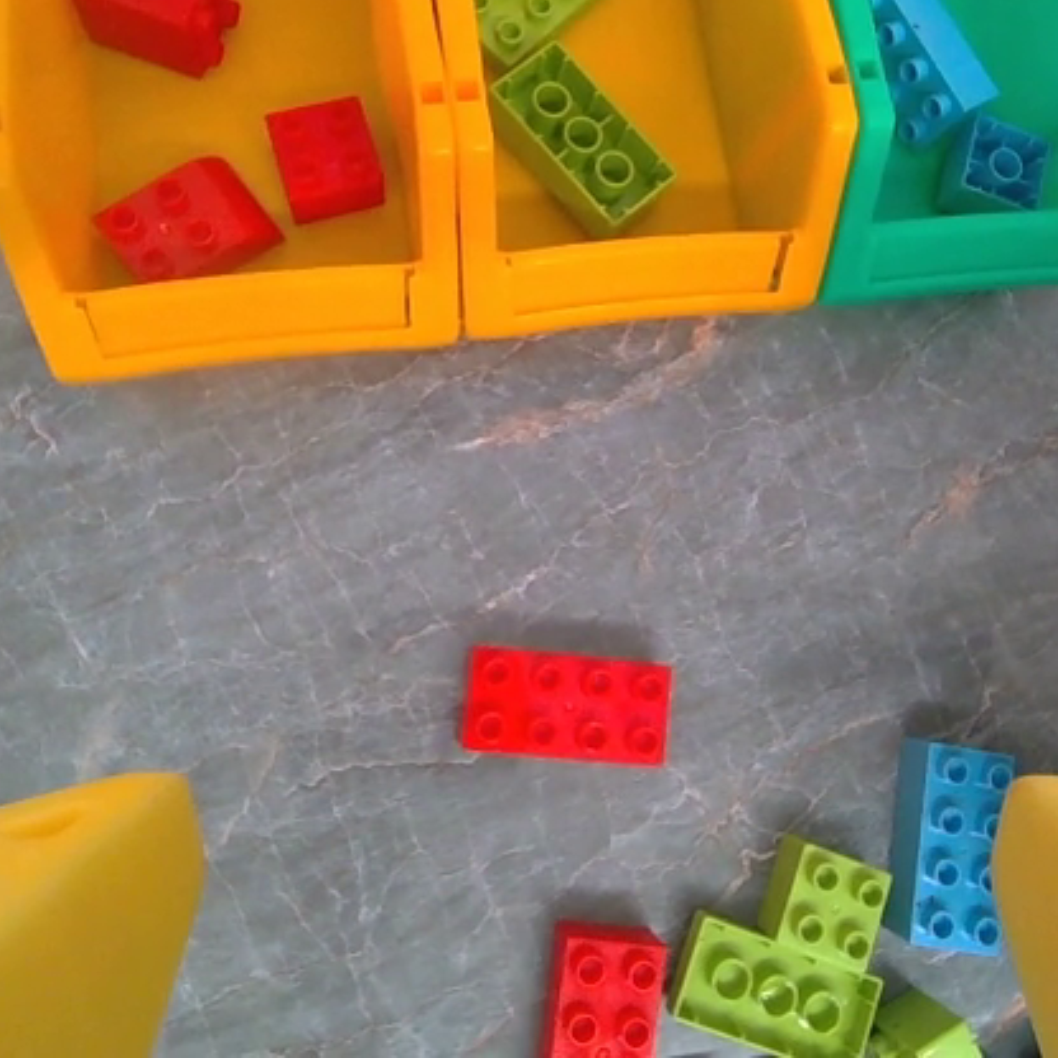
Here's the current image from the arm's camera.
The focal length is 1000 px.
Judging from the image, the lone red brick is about 6.5 cm long.
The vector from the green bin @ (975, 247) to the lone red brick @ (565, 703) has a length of 20.6 cm.
